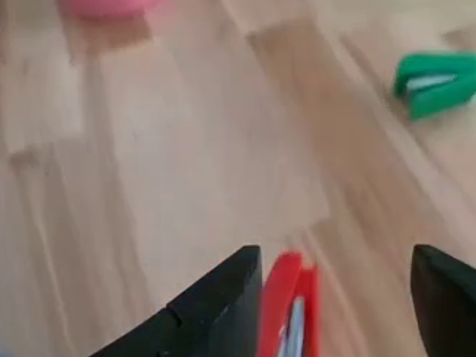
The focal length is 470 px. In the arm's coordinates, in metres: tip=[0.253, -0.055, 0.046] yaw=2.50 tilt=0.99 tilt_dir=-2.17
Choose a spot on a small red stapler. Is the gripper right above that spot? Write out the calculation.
Small red stapler: pixel (287, 332)
Going straight down, the gripper lands at: (342, 346)
Gap right in the image ≈ -0.019 m
Gap up in the image ≈ 0.003 m
Image right, in the arm's axes = (cos(yaw), sin(yaw)) = (cos(2.50), sin(2.50)) = (-0.801, 0.598)
Image up, in the arm's axes = (-sin(yaw), cos(yaw)) = (-0.598, -0.801)
Move = gap right * image right + gap up * image up = -0.019 * (-0.801, 0.598) + 0.003 * (-0.598, -0.801) = (0.013, -0.014) m
New position = tip + move = (0.253, -0.055) + (0.013, -0.014) = (0.266, -0.069) m
Distance to move = sqrt(0.013^2 + (-0.014)^2) = 0.019 m
Lined up (within 0.02 m)? 0.019 < 0.02, so yes
